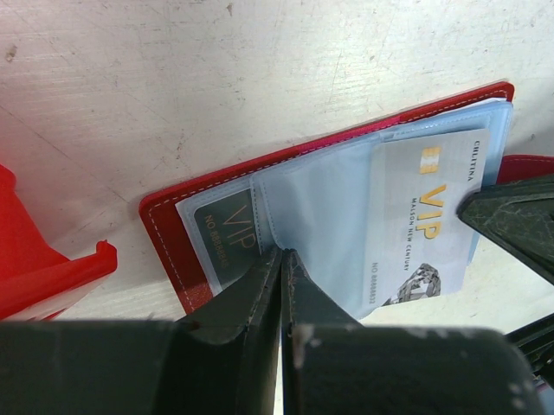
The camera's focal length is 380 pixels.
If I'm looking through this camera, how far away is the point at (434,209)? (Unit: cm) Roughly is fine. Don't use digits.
Seventeen centimetres
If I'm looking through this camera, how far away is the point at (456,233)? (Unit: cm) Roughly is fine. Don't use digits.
Eighteen centimetres
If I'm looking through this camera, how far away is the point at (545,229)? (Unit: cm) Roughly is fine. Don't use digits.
Fifteen centimetres
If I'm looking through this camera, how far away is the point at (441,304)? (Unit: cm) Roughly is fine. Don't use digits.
Twenty-five centimetres
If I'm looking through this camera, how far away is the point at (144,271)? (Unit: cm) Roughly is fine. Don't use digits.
Fourteen centimetres
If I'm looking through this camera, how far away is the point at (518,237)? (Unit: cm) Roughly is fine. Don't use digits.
Sixteen centimetres
